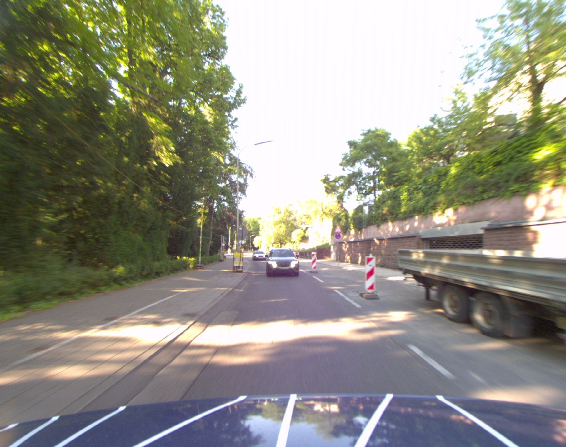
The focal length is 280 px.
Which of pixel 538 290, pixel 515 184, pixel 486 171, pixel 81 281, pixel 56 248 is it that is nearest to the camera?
pixel 538 290

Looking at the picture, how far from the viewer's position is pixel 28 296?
20.3 feet

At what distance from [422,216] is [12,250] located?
59.2ft

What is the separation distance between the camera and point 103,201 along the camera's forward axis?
400 inches

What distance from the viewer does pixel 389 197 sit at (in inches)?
887

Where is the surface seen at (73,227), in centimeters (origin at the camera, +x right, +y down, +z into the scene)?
(-715, 20, 1008)

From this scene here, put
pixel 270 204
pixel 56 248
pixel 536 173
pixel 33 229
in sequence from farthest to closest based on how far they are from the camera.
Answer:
pixel 270 204 > pixel 536 173 > pixel 56 248 > pixel 33 229

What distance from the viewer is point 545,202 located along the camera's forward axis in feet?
30.4

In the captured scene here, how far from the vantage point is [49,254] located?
27.9 ft

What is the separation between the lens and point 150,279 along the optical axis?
1198 cm

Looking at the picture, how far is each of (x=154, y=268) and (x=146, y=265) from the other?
68 centimetres

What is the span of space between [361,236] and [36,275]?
81.8 ft

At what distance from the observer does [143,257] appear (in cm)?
1235

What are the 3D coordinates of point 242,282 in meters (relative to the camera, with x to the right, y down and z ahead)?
(-1.96, 2.93, 13.75)

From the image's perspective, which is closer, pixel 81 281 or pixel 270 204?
pixel 81 281

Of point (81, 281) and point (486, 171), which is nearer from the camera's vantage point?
point (81, 281)

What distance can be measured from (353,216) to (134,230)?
76.1ft

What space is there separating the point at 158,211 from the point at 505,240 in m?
15.3

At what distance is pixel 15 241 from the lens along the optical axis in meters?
6.45

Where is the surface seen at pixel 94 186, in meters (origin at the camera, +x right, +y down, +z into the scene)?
(-5.65, -1.04, 8.98)

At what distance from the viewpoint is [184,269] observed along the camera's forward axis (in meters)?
17.1

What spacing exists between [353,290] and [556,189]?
728cm

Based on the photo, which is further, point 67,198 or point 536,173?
point 536,173
